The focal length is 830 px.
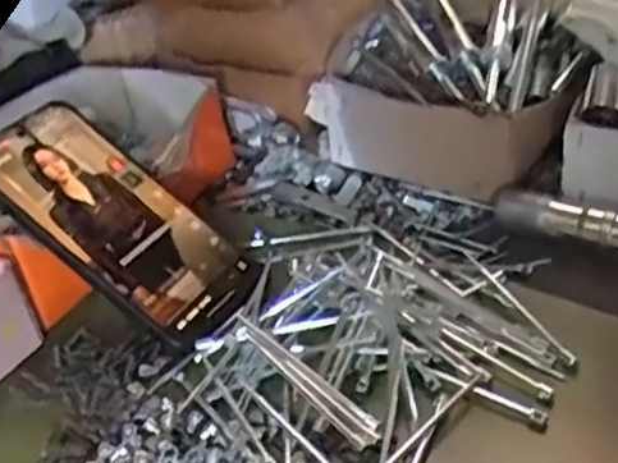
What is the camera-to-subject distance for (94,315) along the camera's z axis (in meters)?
0.471

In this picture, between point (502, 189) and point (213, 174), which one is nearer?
point (502, 189)

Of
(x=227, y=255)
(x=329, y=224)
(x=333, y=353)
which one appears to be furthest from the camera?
(x=329, y=224)

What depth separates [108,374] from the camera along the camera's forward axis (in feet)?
1.419

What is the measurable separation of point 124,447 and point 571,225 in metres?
0.264

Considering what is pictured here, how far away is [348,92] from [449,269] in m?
0.128

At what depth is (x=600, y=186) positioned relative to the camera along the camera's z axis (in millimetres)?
473

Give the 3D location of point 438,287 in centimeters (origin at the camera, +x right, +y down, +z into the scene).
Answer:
(6.6, 2.8, 42.3)

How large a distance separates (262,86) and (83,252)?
0.213 m

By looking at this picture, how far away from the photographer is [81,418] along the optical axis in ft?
1.343

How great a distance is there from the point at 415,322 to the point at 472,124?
0.417ft

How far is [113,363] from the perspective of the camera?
438 millimetres

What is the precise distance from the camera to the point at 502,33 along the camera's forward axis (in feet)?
1.688

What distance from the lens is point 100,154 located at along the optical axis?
474 millimetres

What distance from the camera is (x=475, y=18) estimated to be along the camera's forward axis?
0.563m

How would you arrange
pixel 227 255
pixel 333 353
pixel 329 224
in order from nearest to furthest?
pixel 333 353, pixel 227 255, pixel 329 224

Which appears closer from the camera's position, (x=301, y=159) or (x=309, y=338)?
(x=309, y=338)

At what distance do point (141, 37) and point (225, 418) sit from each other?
375 mm

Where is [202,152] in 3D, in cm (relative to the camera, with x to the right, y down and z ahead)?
(-7.0, -5.2, 54.8)

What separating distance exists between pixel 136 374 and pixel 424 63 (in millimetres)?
259

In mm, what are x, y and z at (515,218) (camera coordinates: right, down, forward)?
(120, -8, 480)

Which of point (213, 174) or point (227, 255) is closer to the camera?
point (227, 255)

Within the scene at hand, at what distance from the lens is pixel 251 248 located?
0.498 m
